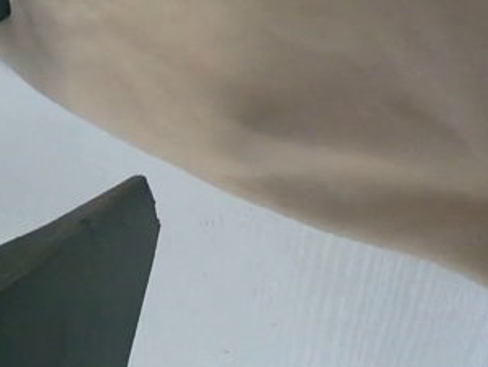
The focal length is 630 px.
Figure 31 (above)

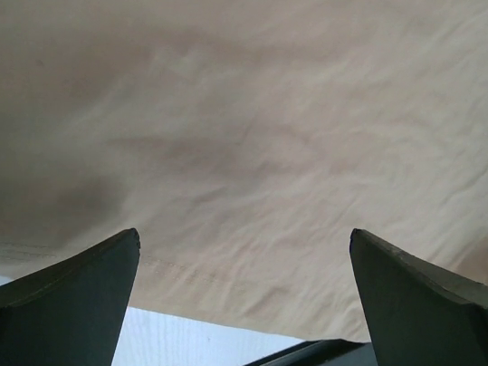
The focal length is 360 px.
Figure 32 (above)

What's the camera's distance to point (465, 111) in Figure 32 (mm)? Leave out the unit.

232

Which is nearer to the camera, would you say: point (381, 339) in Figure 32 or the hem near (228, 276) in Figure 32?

point (381, 339) in Figure 32

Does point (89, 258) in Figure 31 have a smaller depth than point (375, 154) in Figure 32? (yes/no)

Yes.

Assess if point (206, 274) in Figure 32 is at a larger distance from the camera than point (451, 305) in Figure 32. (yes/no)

Yes.

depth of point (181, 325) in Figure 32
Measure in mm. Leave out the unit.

209

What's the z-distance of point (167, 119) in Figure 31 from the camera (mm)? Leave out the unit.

221

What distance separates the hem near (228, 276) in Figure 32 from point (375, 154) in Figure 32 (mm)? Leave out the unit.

116

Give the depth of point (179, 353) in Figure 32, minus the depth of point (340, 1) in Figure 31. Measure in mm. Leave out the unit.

59

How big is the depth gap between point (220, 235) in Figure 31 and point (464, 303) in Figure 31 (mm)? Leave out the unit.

62

